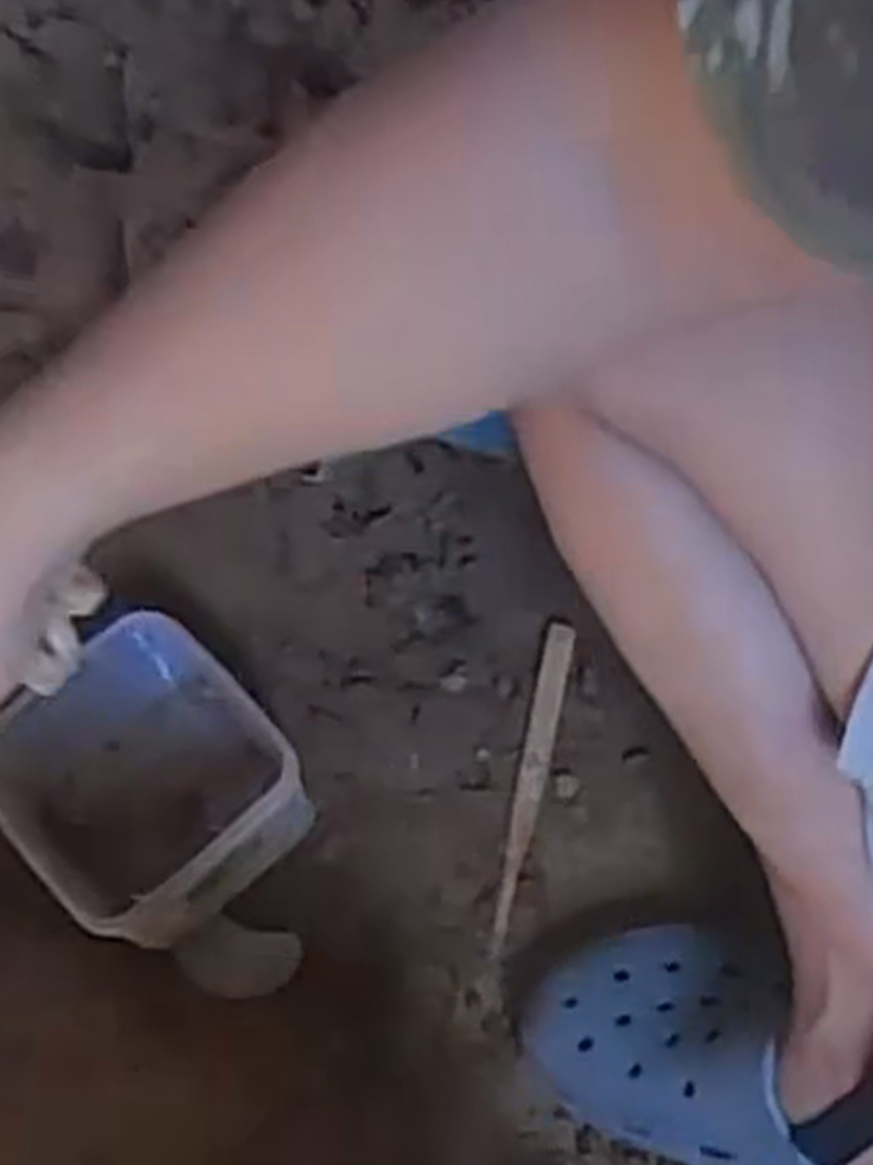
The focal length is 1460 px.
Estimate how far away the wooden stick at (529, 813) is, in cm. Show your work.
Edges: (564, 623), (493, 964)
Actual size: about 19.0 cm
Apparent size = sqrt((564 - 493)^2 + (964 - 623)^2) = 348 px
Distance = focal length * actual size / apparent size = 1460 * 19.0 / 348 = 79.7 cm
